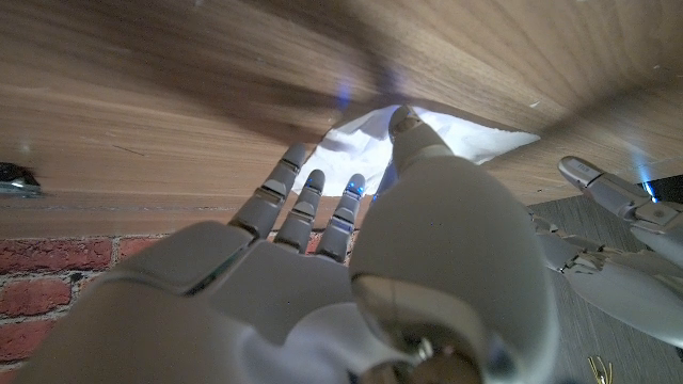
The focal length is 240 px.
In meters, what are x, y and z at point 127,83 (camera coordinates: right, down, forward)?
(-0.110, -0.054, 0.119)

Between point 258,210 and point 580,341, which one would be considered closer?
point 258,210

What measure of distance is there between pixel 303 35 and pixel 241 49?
29mm

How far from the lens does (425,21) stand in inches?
4.04

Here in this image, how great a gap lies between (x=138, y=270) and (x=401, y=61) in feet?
0.429

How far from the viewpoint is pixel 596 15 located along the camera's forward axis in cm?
10.8

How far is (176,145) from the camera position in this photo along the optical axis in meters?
0.179

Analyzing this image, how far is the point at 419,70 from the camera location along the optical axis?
13.0cm

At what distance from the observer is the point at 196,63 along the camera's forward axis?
4.40 inches

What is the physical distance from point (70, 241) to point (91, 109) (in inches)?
21.12

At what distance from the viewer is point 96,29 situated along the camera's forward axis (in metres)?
0.093

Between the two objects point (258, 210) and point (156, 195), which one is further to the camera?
point (156, 195)

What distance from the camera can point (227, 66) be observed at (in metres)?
0.115

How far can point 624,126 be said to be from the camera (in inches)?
8.90

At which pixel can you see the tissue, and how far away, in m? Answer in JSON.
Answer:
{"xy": [454, 134], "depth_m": 0.201}

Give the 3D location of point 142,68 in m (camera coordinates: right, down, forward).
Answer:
(-0.096, -0.057, 0.112)

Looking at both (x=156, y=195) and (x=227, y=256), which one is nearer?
(x=227, y=256)

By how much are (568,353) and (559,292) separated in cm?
34.1
